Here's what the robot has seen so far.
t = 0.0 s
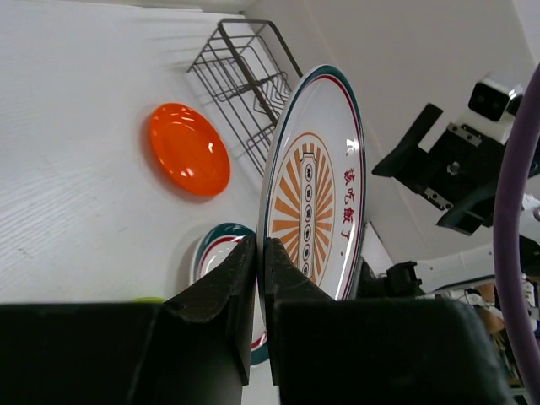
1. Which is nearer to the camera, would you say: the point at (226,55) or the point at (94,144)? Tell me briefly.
Going with the point at (94,144).
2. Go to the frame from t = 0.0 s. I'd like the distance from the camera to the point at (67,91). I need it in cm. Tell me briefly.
Approximately 37.1 cm.
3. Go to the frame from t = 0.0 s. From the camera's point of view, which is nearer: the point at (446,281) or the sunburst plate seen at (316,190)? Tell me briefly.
The sunburst plate seen at (316,190), it seems.
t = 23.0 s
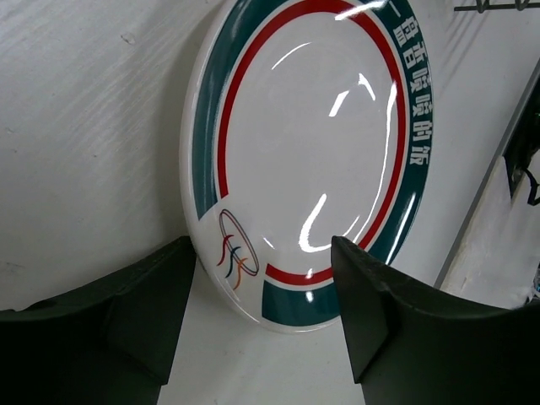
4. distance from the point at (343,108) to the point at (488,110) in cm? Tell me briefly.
They're about 28.2 cm apart.
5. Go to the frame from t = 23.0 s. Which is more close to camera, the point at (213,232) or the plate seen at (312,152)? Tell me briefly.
I'd say the point at (213,232).
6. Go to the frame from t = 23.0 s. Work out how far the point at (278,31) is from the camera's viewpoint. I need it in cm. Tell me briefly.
Depth: 15.0 cm.
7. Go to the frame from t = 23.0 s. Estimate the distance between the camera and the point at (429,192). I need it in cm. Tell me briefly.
Roughly 31.4 cm from the viewpoint.
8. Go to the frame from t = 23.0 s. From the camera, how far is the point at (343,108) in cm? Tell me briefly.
The depth is 19.6 cm.
